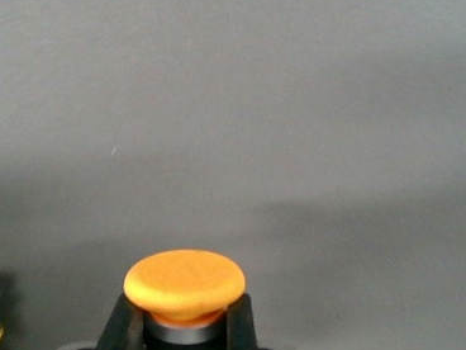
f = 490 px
Set the gripper width for the yellow button at 184,287: how wide is it?
Options: 71 mm | 38 mm | 20 mm
-> 38 mm
Tell me how far into the scene the yellow button at 184,287 sits, measured from the camera.
Options: 90 mm | 153 mm
-> 153 mm
